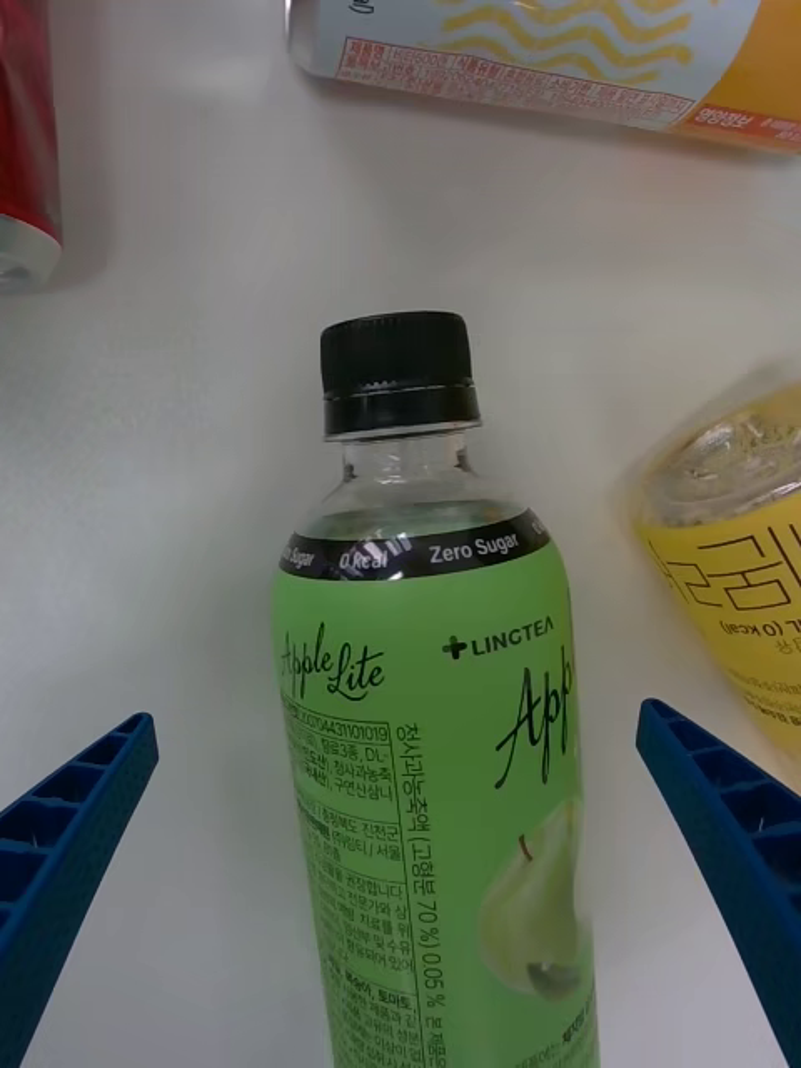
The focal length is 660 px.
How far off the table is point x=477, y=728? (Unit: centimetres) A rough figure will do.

6 cm.

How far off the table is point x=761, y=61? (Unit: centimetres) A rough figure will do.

4 cm.

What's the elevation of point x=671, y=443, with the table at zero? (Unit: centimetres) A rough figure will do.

0 cm.

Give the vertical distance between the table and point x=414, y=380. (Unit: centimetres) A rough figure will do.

5 cm.

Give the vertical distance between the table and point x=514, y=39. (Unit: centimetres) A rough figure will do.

4 cm.

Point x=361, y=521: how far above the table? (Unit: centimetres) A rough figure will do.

5 cm.

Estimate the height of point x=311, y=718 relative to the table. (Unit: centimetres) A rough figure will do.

5 cm.

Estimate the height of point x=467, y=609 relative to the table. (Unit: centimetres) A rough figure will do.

6 cm.

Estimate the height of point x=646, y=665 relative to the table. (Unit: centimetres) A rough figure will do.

0 cm.

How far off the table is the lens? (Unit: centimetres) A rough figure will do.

17 cm.

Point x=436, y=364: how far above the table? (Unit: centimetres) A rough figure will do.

5 cm.

